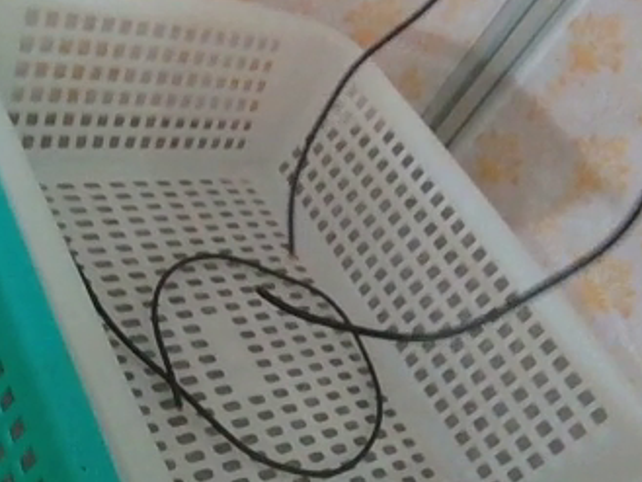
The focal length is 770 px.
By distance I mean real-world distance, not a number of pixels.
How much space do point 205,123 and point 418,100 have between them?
251mm

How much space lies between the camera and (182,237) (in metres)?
0.442

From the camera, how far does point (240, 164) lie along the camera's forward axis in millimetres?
512

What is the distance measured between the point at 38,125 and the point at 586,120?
1.372 ft

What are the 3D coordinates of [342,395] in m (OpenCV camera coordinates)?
(0.012, 0.084, 0.422)

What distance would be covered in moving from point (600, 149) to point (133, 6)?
0.382 m

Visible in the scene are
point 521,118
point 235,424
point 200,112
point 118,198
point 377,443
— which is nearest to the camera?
point 235,424

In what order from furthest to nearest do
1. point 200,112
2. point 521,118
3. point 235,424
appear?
point 521,118 → point 200,112 → point 235,424

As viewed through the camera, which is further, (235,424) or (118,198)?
(118,198)

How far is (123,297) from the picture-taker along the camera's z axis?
389mm

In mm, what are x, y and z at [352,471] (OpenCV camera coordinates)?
(16, 116, 388)

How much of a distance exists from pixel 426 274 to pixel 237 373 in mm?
126

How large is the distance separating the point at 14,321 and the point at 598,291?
1.626ft

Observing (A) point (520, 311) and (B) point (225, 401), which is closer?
(B) point (225, 401)

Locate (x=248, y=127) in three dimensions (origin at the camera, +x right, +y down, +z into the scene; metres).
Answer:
(-0.048, -0.074, 0.503)

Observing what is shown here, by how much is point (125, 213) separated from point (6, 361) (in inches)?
8.03

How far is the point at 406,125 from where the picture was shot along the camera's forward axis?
1.517 ft

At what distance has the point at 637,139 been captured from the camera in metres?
0.585

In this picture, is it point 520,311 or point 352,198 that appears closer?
point 520,311

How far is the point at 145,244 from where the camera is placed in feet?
1.386

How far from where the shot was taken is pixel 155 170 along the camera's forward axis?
46.7 centimetres

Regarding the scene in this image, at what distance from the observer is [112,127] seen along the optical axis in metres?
0.438

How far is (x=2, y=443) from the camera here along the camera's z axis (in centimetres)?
23.1
